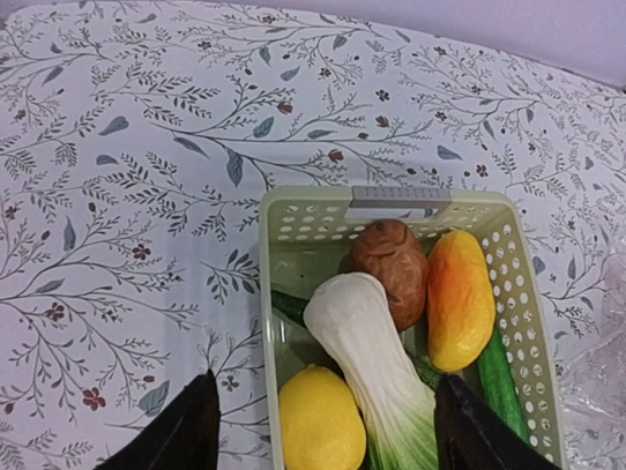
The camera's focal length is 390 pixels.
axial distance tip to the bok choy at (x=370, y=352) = 10.2 centimeters
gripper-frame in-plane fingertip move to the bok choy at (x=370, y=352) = right: 2.6 centimeters, then down: 9.8 centimeters
